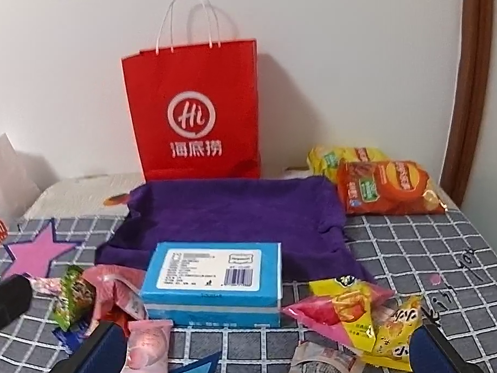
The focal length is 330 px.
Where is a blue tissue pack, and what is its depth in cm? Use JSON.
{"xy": [197, 284], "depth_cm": 34.8}
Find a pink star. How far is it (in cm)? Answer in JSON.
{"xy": [31, 257], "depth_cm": 46.4}
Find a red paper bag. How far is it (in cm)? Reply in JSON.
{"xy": [194, 98], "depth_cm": 51.6}
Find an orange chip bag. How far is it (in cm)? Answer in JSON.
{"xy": [368, 186], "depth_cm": 53.8}
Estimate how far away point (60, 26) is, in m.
0.503
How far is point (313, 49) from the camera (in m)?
0.586
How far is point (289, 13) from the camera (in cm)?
54.2
